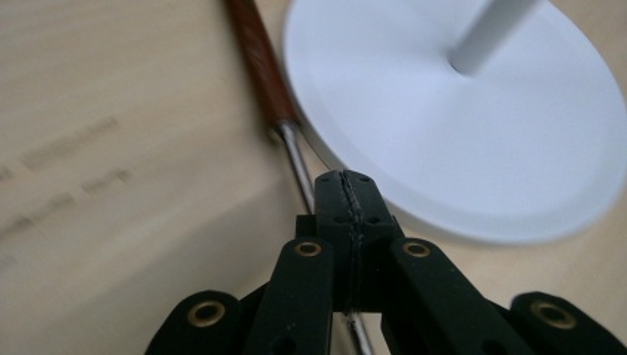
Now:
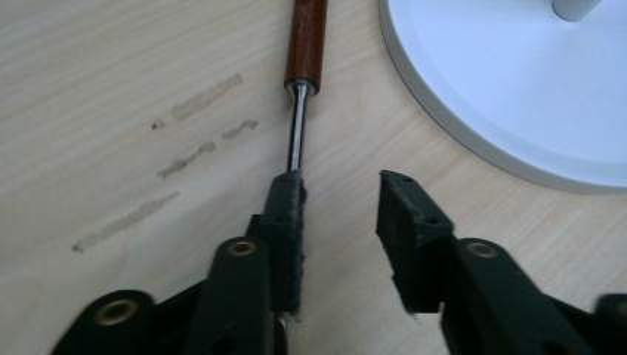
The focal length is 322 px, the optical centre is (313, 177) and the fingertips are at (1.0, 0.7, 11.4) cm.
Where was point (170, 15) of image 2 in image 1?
[42, 49]
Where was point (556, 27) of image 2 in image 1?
[452, 78]
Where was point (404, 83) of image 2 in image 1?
[301, 132]
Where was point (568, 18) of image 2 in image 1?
[463, 70]
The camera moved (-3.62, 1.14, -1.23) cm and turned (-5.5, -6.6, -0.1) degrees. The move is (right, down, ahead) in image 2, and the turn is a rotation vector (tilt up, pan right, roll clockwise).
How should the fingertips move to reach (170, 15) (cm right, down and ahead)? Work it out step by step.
Same point in image 1: (42, 49)
Lens distortion: small
With the camera's turn undone = (42, 49) rotated by (5.5, 6.6, 0.1) degrees = (91, 24)
Disparity in x = 91 - 170 = -79 px
Pixels from centre = 91 - 313 = -222 px
Depth = (focal length * move right - pixels from centre * move ahead) / disparity = (322 * (-3.62) - (-222) * (-1.23)) / (-79) = (-1165.64 - 273.06) / (-79) = -1438.7 / (-79) = 18.2 cm
Right of the camera: about -8.2 cm
Down from the camera: about -9.3 cm
Offset = (right, down, depth) - fingertips = (-8.2, -9.3, 18.2) - (1.0, 0.7, 11.4) = (-9.2, -10.0, 6.8) cm
Would the fingertips close on that exact spot? no
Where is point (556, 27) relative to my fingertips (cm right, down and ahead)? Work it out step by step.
Same point in image 1: (452, 78)
Lens distortion: small
With the camera's turn undone = (452, 78) rotated by (5.5, 6.6, 0.1) degrees = (505, 36)
Disparity in x = 505 - 556 = -51 px
Pixels from centre = 505 - 313 = 192 px
Depth = (focal length * move right - pixels from centre * move ahead) / disparity = (322 * (-3.62) - 192 * (-1.23)) / (-51) = (-1165.64 - (-236.16)) / (-51) = -929.48 / (-51) = 18.2 cm
Right of the camera: about 13.9 cm
Down from the camera: about -8.6 cm
Offset = (right, down, depth) - fingertips = (13.9, -8.6, 18.2) - (1.0, 0.7, 11.4) = (12.9, -9.3, 6.8) cm
Would the fingertips close on that exact spot? no
